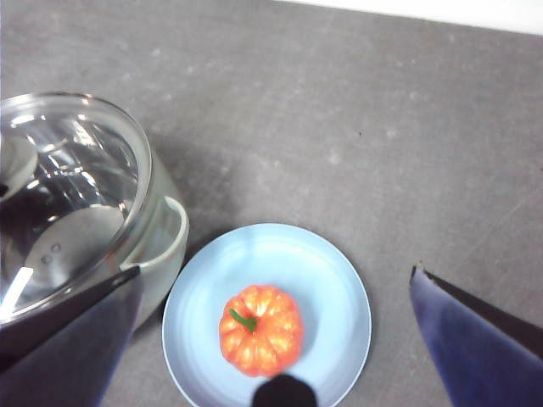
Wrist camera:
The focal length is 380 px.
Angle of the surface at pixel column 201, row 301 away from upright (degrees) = 74°
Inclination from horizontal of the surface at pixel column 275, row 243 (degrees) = 38°
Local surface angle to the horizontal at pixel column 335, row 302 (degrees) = 10°
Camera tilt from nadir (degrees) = 33°
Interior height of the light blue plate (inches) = 0.9 in
